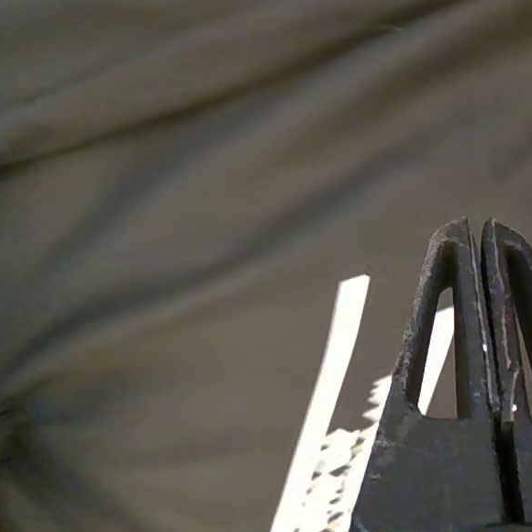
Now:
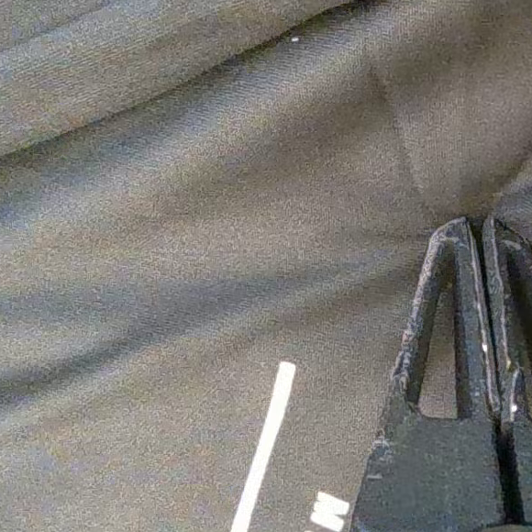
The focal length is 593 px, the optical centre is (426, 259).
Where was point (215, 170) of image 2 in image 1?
[315, 129]
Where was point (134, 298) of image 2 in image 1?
[246, 226]
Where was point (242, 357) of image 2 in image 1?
[325, 270]
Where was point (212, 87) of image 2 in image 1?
[313, 71]
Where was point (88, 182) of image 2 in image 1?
[217, 139]
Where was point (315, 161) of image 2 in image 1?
[387, 125]
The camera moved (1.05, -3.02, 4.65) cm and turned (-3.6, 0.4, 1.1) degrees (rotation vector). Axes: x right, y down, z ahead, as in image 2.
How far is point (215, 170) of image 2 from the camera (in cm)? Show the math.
In image 1: (315, 129)
Lens distortion: small
With the camera's turn undone = (315, 129) rotated by (3.6, -0.4, -1.1) degrees = (306, 91)
Parallax in x = 306 - 215 = 91 px
Pixels from centre = 306 - 426 = -120 px
Depth = (focal length * move right - pixels from centre * move ahead) / parallax = (593 * 1.05 - (-120) * 4.65) / 91 = (622.65 - (-558)) / 91 = 1180.65 / 91 = 13.0 cm
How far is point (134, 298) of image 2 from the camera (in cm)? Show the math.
In image 1: (246, 226)
Lens distortion: small
With the camera's turn undone = (246, 226) rotated by (3.6, -0.4, -1.1) degrees = (240, 192)
Parallax in x = 240 - 134 = 106 px
Pixels from centre = 240 - 426 = -186 px
Depth = (focal length * move right - pixels from centre * move ahead) / parallax = (593 * 1.05 - (-186) * 4.65) / 106 = (622.65 - (-864.9)) / 106 = 1487.55 / 106 = 14.0 cm
